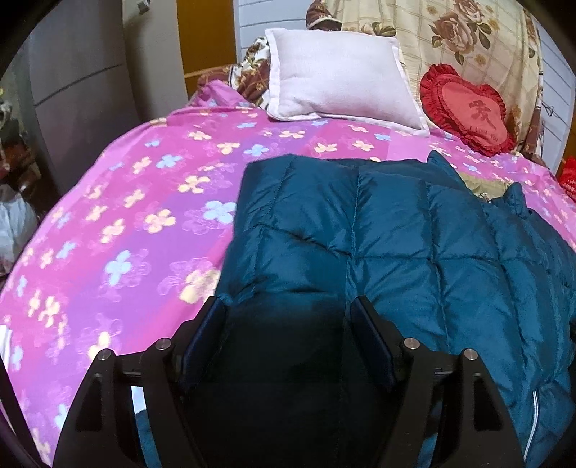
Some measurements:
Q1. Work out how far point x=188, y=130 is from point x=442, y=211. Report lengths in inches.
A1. The distance is about 17.3in.

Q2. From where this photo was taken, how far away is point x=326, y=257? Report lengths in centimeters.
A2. The depth is 12.4cm.

